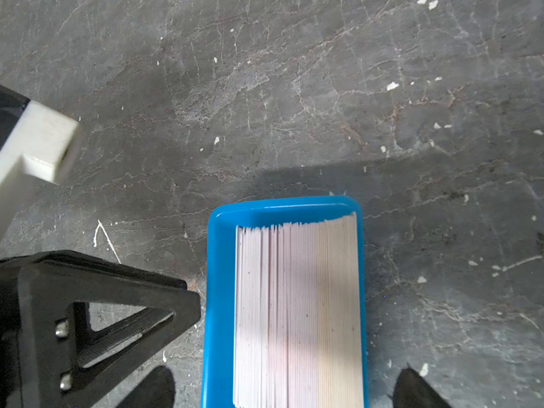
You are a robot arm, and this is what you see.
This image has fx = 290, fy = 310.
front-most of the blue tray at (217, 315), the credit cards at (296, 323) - The credit cards
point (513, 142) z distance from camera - 15.1 cm
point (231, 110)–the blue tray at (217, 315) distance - 15.2 cm
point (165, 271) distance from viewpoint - 25.0 cm
